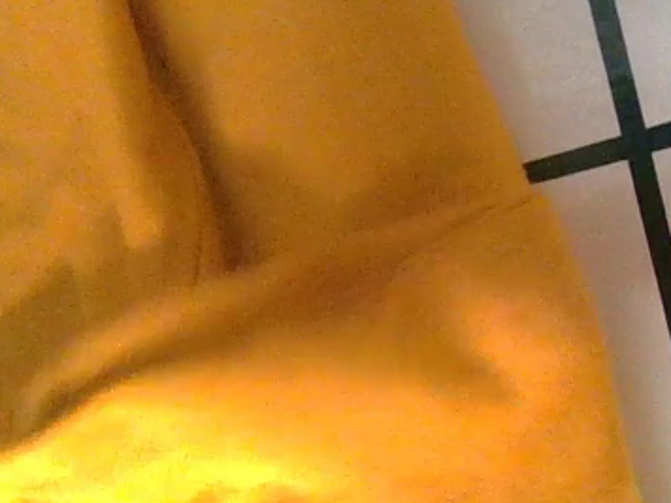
Let me know the depth of the cloth located at (287,132). In centimetres, please.
Answer: 14.5 centimeters.
Nearer to camera: pixel (272,130), or pixel (509,42)?
Answer: Pixel (509,42).
How far is pixel (32,142) from me, looking through this camera (centimetres)?
Answer: 18.5 centimeters.
